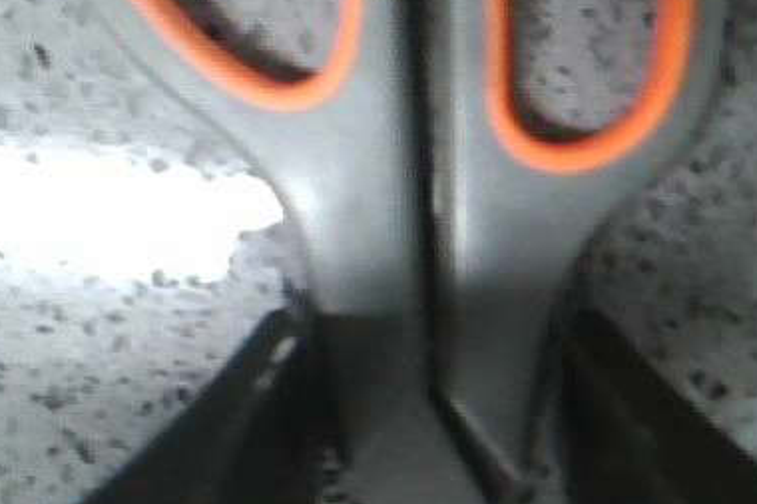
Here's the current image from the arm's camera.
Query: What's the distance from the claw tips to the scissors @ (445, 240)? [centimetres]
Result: 2.0 centimeters.
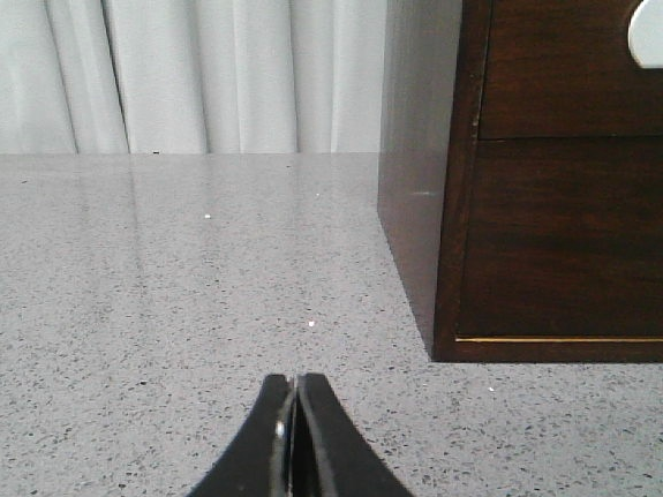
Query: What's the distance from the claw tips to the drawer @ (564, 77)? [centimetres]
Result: 20.0 centimeters.
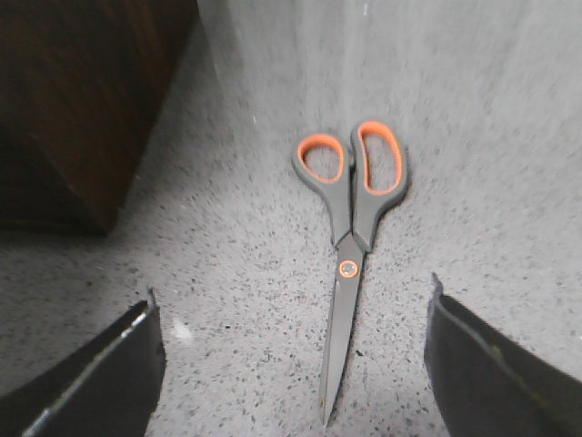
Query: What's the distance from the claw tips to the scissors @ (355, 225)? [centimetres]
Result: 15.8 centimeters.
